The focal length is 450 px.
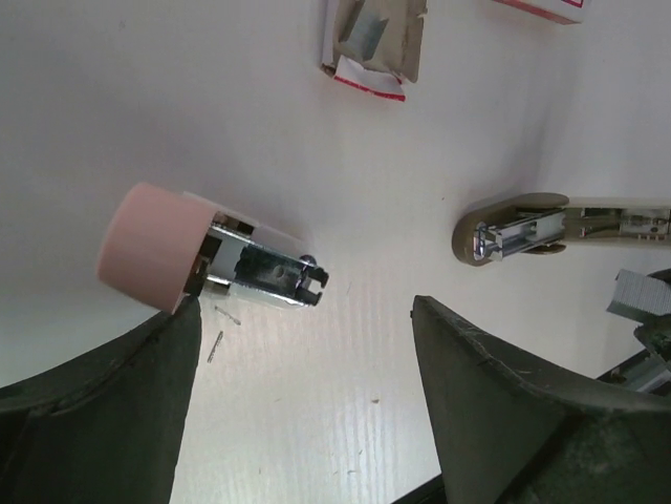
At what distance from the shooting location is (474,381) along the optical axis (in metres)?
0.094

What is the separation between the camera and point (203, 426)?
16.9 centimetres

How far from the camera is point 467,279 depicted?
24.1 cm

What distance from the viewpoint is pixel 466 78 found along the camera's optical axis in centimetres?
20.9

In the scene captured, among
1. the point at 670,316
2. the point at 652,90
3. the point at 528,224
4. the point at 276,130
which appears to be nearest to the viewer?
the point at 670,316

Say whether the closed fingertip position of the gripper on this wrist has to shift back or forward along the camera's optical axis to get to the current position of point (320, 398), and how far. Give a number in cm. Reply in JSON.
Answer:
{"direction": "forward", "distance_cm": 5.1}

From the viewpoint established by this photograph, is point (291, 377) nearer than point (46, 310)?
No

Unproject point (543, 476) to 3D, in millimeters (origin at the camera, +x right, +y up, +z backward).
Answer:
(31, -33, -68)

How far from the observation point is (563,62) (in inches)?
9.76

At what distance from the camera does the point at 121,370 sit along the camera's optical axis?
86 millimetres

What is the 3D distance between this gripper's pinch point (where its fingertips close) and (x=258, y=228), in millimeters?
33

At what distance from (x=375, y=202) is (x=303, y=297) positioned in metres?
0.057

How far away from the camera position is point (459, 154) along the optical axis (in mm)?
217

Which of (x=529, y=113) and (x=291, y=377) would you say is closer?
(x=291, y=377)

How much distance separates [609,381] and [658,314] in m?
0.297

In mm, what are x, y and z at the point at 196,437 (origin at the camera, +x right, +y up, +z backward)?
(-53, -70, -168)

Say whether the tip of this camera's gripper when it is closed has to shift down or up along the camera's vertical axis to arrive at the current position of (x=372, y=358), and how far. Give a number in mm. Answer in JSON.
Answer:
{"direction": "down", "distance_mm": 31}

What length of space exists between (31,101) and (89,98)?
15 millimetres

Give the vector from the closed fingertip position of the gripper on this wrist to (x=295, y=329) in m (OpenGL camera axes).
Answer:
(-0.007, -0.013, -0.035)

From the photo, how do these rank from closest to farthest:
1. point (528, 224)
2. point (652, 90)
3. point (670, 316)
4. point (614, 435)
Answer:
point (614, 435) → point (670, 316) → point (528, 224) → point (652, 90)

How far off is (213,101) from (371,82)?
0.203 feet

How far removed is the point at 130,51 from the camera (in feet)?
0.423

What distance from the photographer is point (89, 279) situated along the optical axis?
0.135 metres

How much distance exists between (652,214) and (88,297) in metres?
0.243

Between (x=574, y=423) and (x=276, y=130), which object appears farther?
(x=276, y=130)

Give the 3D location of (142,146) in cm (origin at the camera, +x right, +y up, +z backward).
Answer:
(-6.0, 3.2, -13.6)

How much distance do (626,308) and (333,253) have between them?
10.1cm
